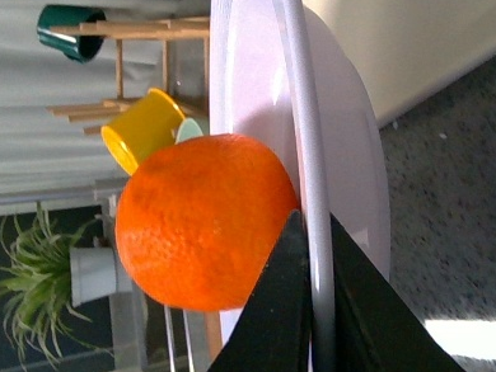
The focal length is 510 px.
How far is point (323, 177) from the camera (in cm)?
8.3
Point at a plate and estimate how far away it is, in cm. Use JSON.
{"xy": [318, 118], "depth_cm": 8.4}
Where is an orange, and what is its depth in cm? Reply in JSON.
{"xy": [207, 203], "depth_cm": 14.5}
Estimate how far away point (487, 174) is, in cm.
19.7
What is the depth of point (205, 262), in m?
0.142
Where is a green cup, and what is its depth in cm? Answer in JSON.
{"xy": [80, 48], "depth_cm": 66.3}
